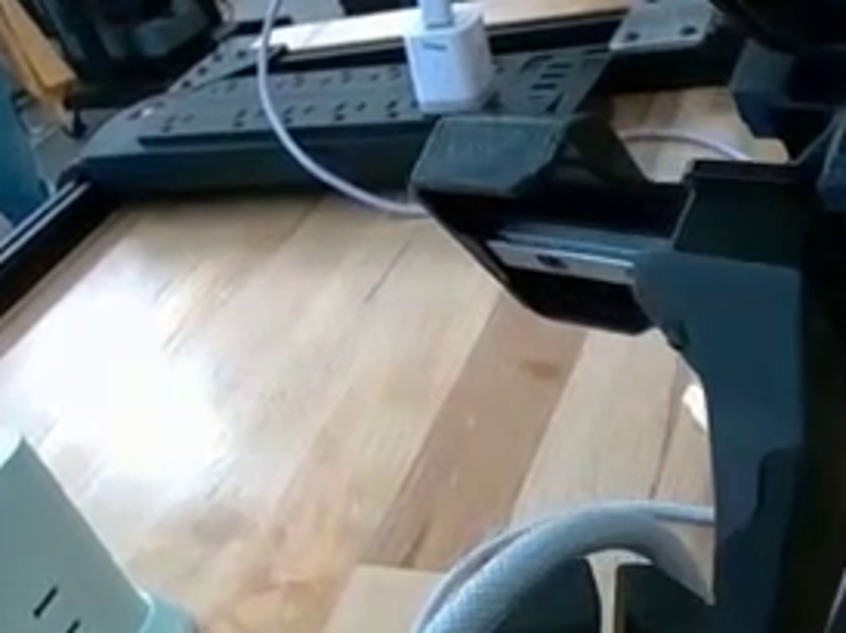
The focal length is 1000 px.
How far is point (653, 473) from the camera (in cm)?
31.5
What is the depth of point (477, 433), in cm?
34.9
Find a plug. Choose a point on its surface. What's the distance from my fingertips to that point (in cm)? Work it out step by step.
Where the fingertips would meet: pixel (605, 602), depth ≈ 11.0 cm
Plug: pixel (449, 50), depth ≈ 45.0 cm
Ahead = object depth - fingertip depth = 45.0 - 11.0 = 34.0 cm
Right of the fingertips ≈ -3.9 cm
Down from the fingertips ≈ -18.9 cm
Straight-line distance = √(ahead² + right² + down²) = √(34.0² + (-3.9)² + (-18.9)²) = 39.1 cm
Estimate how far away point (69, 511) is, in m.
0.268
